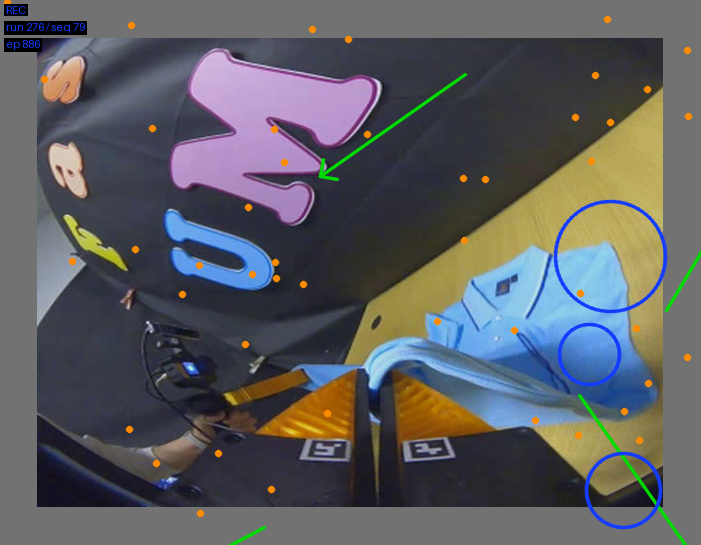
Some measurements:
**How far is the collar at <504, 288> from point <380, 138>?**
33.9 centimeters

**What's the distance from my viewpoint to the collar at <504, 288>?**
42.1 centimeters

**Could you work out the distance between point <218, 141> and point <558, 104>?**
58.6 centimeters

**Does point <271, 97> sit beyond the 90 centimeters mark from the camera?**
nope

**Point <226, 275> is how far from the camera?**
77.6 centimeters

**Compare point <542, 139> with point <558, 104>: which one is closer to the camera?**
point <558, 104>

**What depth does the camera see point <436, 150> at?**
44.4 centimeters

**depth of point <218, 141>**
44.3 centimeters

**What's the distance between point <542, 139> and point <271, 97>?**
45.7 centimeters

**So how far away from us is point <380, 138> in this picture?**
43.3 centimeters

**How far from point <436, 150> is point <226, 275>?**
63.8 centimeters

